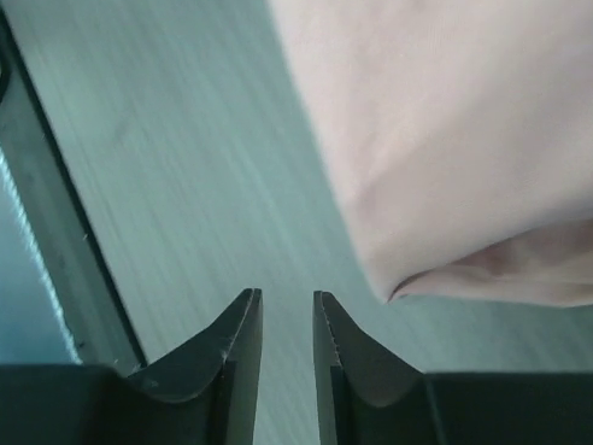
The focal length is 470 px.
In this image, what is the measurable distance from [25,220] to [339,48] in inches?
17.85

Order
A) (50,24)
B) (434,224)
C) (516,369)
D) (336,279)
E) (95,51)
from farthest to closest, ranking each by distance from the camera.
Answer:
1. (50,24)
2. (95,51)
3. (336,279)
4. (516,369)
5. (434,224)

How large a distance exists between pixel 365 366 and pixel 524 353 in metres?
0.11

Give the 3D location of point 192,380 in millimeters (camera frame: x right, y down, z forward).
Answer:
(-17, 26, 76)

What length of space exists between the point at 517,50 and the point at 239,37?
0.510ft

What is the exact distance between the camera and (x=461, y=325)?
0.610 ft

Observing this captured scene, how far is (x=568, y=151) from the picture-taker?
0.12 meters

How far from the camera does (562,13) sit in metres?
0.12

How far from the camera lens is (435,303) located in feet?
0.63

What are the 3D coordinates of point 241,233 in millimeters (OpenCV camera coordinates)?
(-31, 6, 268)

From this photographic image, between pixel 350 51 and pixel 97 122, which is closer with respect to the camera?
pixel 350 51

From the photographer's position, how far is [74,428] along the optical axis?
0.03 meters

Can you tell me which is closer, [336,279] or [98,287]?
[336,279]

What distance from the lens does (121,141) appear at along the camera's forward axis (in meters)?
0.34

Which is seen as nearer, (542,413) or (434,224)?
(542,413)

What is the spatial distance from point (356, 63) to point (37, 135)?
0.39 m

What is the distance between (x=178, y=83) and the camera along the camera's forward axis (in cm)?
28.7

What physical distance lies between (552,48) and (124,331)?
360 millimetres

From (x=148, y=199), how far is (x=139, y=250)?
4.4 cm

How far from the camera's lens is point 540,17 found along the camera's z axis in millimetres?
124

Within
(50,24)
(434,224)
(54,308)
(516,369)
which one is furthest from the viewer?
(54,308)

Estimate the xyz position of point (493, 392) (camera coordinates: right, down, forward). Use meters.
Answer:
(0.014, 0.012, 0.034)

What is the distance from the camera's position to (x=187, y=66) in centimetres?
27.9
